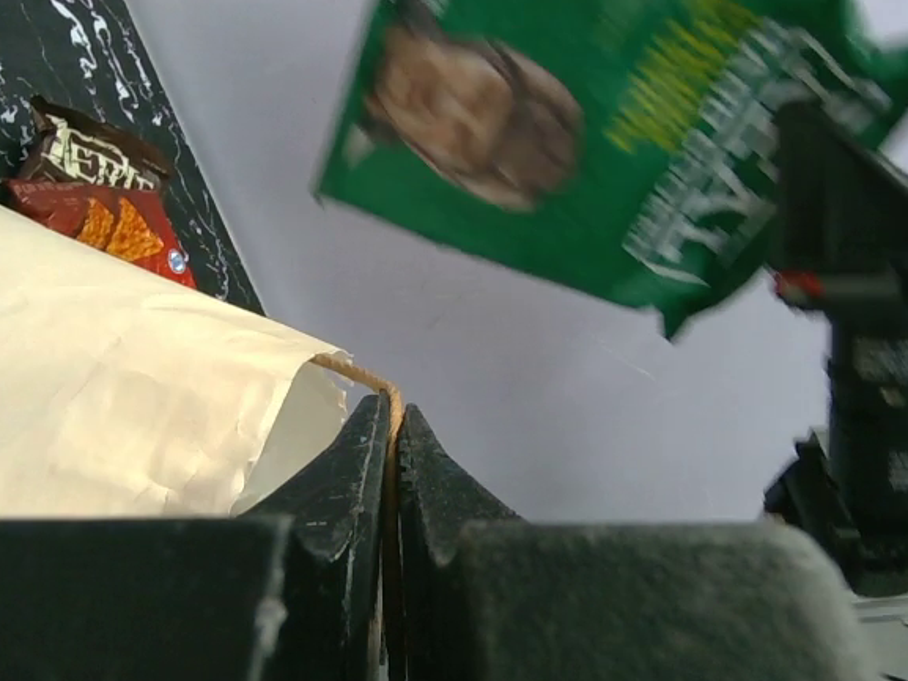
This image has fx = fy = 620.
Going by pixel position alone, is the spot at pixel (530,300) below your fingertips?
No.
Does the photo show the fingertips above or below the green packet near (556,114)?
The fingertips appear below the green packet near (556,114) in the photo.
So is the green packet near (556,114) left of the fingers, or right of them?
Right, as far as I can tell.
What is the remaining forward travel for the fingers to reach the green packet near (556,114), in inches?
Roughly 8.4 in ahead of the tips.
